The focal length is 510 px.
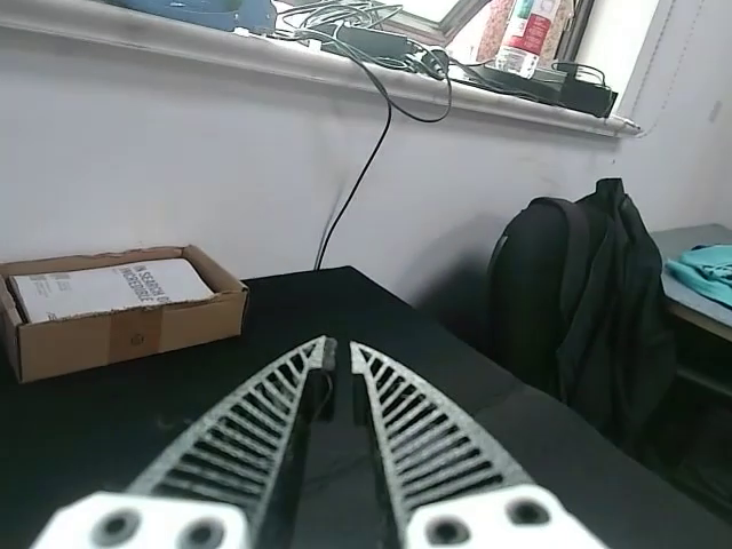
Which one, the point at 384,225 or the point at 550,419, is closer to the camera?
the point at 550,419

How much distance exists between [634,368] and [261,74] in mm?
806

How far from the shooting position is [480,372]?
554 mm

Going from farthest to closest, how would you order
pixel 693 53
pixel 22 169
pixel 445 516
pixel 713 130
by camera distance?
pixel 713 130
pixel 693 53
pixel 22 169
pixel 445 516

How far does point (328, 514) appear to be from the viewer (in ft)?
1.133

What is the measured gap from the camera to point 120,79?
46.9cm

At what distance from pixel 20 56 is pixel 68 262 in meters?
0.180

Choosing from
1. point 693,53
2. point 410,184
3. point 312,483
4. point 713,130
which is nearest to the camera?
point 312,483

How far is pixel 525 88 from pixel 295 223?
0.478m

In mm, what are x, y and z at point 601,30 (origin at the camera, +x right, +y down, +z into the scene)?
(480, -527, 1116)

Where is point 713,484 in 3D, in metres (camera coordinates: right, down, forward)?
(0.651, 0.408, 1.001)

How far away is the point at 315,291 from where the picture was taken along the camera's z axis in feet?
2.093

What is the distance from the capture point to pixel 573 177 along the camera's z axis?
1.116 m

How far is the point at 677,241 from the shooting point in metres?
1.445

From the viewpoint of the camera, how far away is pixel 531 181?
1.006 meters

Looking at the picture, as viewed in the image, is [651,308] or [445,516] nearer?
[445,516]

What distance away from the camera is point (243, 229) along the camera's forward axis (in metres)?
0.618

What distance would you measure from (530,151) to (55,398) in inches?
33.23

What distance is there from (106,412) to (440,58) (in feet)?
1.912

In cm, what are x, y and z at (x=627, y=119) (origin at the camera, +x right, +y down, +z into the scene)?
(55.6, -34.7, 115.9)

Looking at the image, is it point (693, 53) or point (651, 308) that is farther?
point (693, 53)

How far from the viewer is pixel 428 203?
0.830 meters

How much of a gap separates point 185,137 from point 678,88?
1.213 meters
